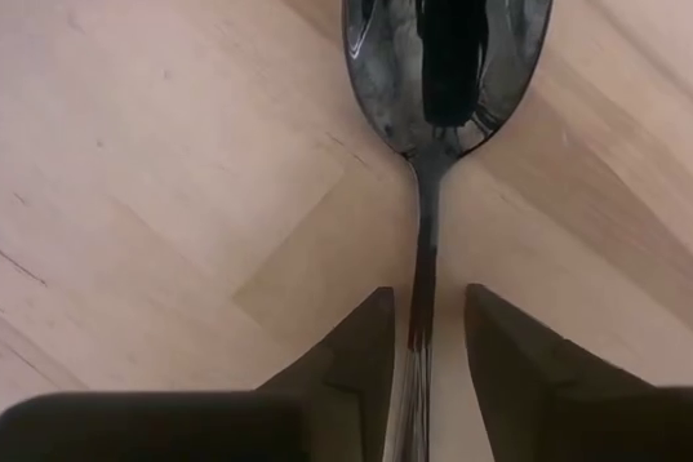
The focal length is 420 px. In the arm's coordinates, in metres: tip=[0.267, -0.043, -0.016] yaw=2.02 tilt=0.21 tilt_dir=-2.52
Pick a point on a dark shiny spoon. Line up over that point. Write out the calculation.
Dark shiny spoon: pixel (447, 75)
Where the gripper would land: (433, 304)
Gap right in the picture ≈ 0.001 m
Gap up in the picture ≈ 0.055 m
Picture right, in the arm's axes = (cos(yaw), sin(yaw)) = (cos(2.02), sin(2.02)) = (-0.434, 0.901)
Picture up, in the arm's axes = (-sin(yaw), cos(yaw)) = (-0.901, -0.434)
Move = gap right × picture right + gap up × picture up = 0.001 × (-0.434, 0.901) + 0.055 × (-0.901, -0.434) = (-0.050, -0.023) m
Goal = tip + move = (0.267, -0.043) + (-0.050, -0.023) = (0.217, -0.066) m
Distance to move = √((-0.050)² + (-0.023)²) = 0.055 m
Lined up before moving (within 0.02 m)? 0.055 ≥ 0.02, so no
